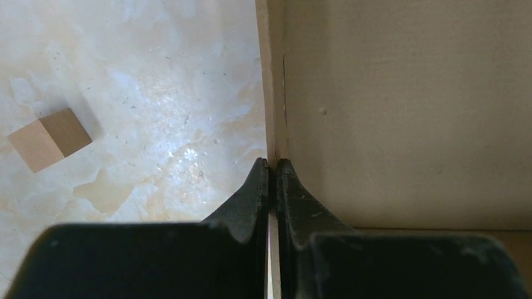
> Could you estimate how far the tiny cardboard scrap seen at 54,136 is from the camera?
About 176 millimetres from the camera.
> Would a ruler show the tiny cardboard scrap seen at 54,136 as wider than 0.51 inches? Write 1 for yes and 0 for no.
1
